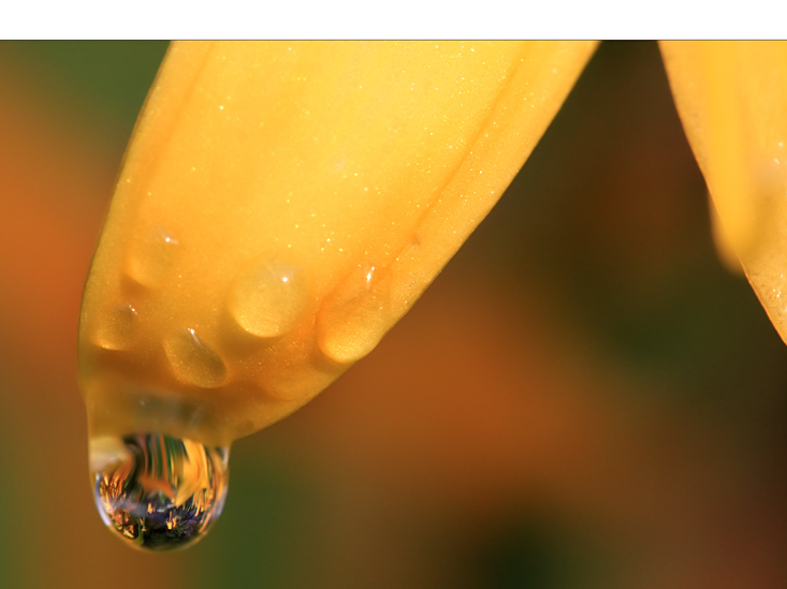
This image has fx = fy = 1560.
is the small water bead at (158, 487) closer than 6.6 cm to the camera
yes
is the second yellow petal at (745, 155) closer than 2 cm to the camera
no
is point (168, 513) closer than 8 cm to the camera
yes
